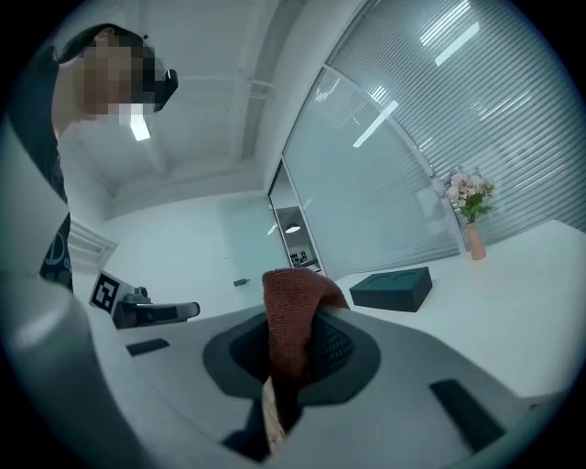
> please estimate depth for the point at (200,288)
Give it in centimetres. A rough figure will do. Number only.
167
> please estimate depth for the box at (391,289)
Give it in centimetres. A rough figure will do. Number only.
33
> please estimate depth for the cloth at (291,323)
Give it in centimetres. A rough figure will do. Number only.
7
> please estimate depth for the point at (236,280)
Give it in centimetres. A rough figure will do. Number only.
185
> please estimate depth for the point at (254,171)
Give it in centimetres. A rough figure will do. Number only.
262
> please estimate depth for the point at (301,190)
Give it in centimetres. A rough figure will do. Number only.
145
